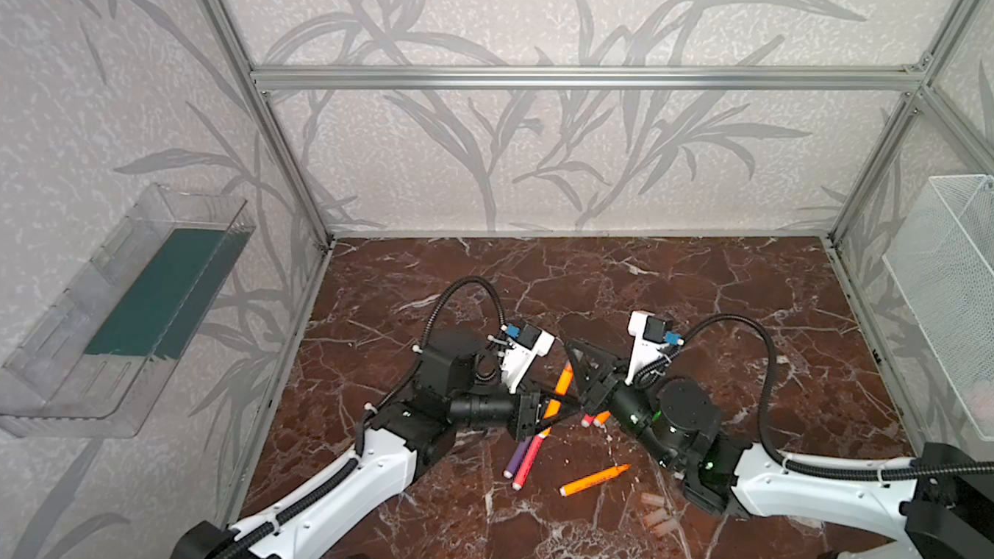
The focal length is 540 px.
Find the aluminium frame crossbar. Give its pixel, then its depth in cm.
(265, 80), 95.6 cm
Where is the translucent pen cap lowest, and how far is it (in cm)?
(658, 518), 84.0 cm
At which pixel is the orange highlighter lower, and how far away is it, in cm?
(580, 483), 87.8 cm
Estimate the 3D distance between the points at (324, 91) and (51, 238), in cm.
51.6
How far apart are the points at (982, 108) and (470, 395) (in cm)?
92.1
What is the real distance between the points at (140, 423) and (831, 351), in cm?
108.6
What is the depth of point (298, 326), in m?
1.122
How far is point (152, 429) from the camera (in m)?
0.770
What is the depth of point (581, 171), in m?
1.156
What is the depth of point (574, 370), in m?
0.725
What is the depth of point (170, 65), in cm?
80.2
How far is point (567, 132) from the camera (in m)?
1.084
